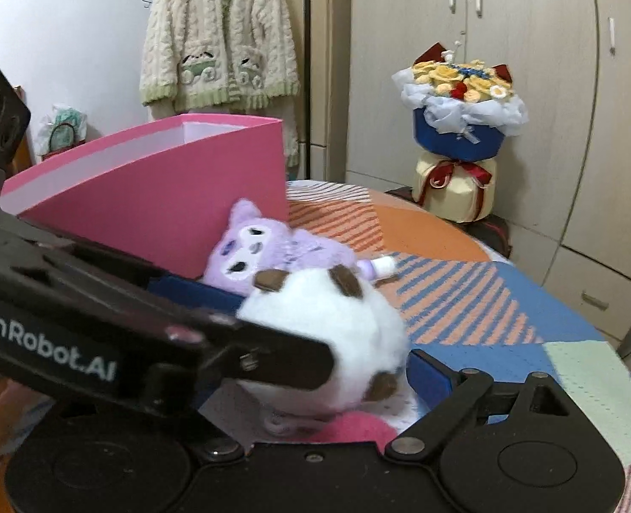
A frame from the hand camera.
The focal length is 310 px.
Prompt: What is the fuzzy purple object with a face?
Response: A plush toy

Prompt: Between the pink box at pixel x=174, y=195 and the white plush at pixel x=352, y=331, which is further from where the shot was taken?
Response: The pink box is deeper.

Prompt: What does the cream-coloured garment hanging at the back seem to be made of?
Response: It seems to be made of knitted yarn.

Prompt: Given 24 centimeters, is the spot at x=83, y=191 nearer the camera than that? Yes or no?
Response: Yes.

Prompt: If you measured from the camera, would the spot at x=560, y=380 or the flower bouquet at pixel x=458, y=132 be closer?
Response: The spot at x=560, y=380, it seems.

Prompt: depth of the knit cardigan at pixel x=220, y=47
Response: About 84.1 centimeters.

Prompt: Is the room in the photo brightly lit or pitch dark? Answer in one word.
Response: Bright

